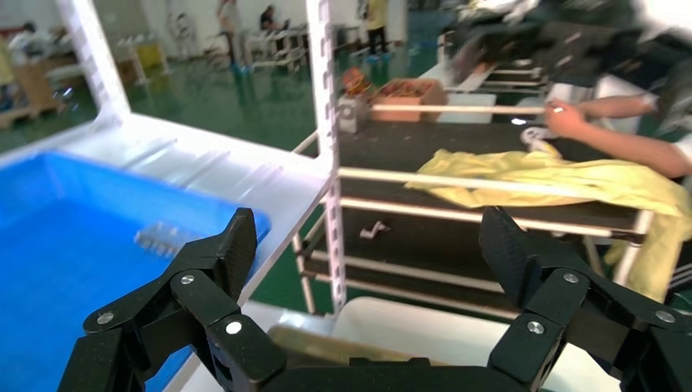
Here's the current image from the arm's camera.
What distance is the spot at (424,183) from the camera at (centimeters)?
110.0 centimeters
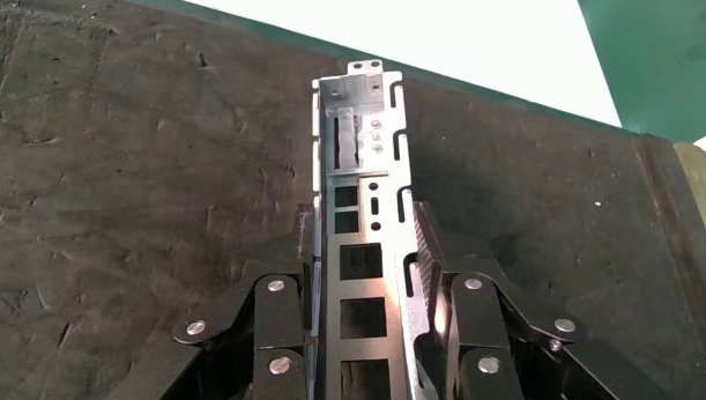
What distance is the spot at (340,101) from the camera at (centimeters)?
19.7 centimeters
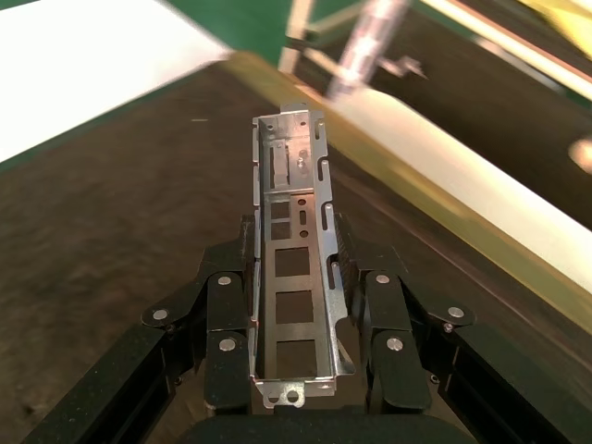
What distance is the spot at (266,186) from the camera at (centimeters)?
18.4 centimeters
